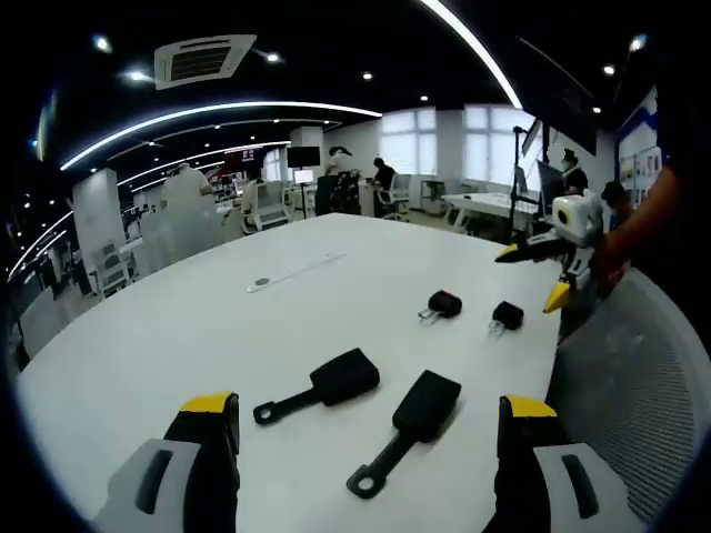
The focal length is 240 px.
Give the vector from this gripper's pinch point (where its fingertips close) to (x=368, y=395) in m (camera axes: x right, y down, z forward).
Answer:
(-0.004, 0.065, 0.132)

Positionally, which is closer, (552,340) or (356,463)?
(356,463)

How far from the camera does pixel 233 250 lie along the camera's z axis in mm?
725

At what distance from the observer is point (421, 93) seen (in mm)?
3494

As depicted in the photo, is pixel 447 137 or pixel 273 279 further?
pixel 447 137

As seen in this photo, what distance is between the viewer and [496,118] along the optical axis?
2.917 metres

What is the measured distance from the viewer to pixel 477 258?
0.565 meters

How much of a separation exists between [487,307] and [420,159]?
15.376ft

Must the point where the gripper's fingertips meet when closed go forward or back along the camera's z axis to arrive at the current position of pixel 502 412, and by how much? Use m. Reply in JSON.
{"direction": "back", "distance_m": 0.035}

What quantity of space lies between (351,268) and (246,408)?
0.377 meters

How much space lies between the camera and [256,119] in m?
3.817

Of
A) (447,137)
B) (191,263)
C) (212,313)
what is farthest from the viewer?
(447,137)

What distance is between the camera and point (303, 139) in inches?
198.06

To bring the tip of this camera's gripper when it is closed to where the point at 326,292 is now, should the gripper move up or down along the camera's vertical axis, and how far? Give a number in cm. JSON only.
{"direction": "up", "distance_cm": 4.6}

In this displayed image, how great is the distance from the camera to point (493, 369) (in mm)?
262

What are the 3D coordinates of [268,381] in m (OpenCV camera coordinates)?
(-0.127, 0.121, 0.264)

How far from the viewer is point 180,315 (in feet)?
1.274

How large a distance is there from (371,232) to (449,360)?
572mm

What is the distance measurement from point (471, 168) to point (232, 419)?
4567 mm

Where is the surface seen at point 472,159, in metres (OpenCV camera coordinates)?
(1.870, -2.282, 3.524)

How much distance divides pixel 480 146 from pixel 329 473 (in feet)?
15.080

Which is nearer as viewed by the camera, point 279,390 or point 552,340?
point 279,390

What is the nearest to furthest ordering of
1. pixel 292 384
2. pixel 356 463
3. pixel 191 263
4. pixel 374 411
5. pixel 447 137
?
1. pixel 356 463
2. pixel 374 411
3. pixel 292 384
4. pixel 191 263
5. pixel 447 137

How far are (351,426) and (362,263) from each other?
39.8cm

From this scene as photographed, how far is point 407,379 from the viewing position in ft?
0.871

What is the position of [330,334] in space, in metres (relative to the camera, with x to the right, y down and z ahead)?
(-0.056, 0.072, 0.342)

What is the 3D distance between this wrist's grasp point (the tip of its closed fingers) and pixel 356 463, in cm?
12.3
